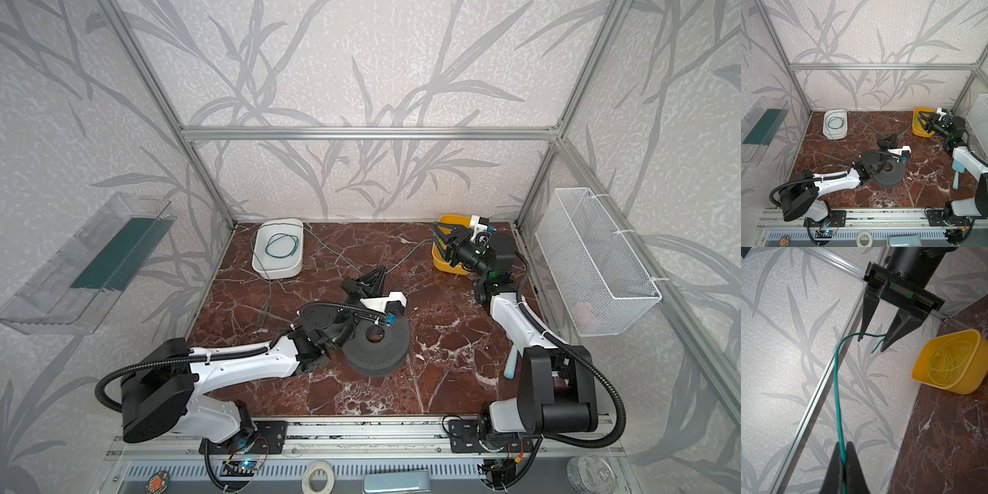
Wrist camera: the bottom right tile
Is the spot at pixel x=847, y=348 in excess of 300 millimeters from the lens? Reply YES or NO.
YES.
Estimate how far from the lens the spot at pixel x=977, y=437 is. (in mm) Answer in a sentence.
The spot at pixel x=977, y=437 lies at roughly 345 millimeters from the camera.
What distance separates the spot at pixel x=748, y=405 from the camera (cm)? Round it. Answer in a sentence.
The z-distance from the camera to the spot at pixel x=748, y=405 is 49 centimeters.
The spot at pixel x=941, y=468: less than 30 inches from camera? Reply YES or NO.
YES.
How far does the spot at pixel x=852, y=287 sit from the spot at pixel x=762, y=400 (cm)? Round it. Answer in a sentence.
A straight line from the spot at pixel x=762, y=400 to the spot at pixel x=852, y=287 would be 62 centimeters long.
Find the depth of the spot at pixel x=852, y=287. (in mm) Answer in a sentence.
The camera sees the spot at pixel x=852, y=287 at a depth of 670 millimeters.
